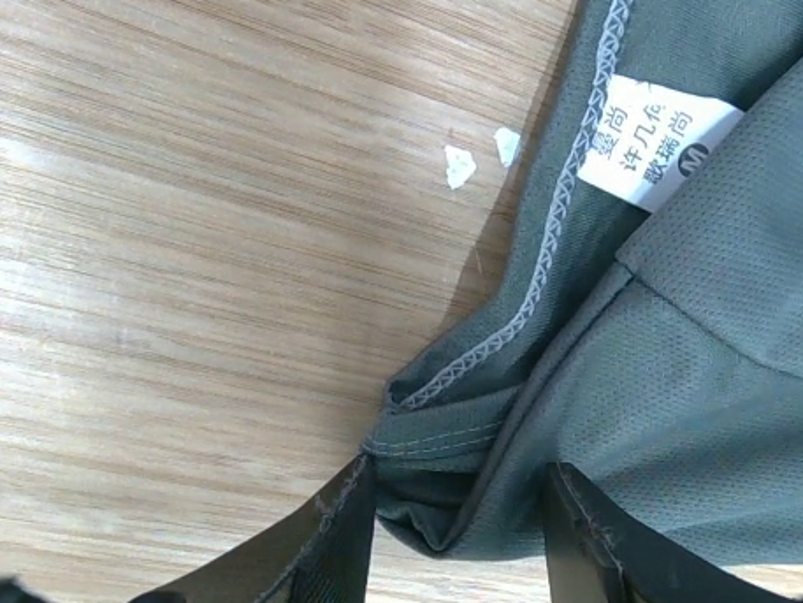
Q: What lateral direction should the gripper take to approach the cloth at (786,363)?
A: right
Q: To put the cloth at (786,363) where the small white neck label is, should it go right or left in the photo?
A: left
Q: Image question: is the cloth at (786,363) up or down from the small white neck label?
A: down
